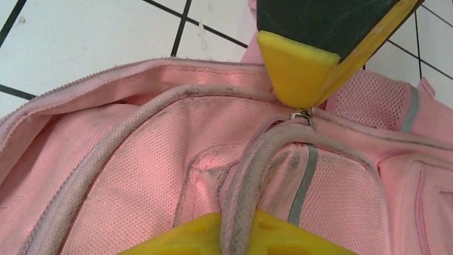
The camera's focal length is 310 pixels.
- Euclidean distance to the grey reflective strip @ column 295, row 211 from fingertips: 0.040 m
